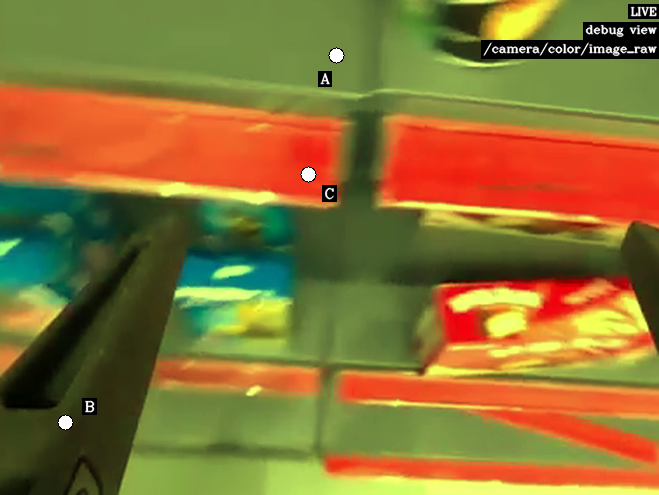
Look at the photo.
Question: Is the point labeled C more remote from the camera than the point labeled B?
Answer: Yes

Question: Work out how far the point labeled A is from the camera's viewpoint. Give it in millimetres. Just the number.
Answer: 225

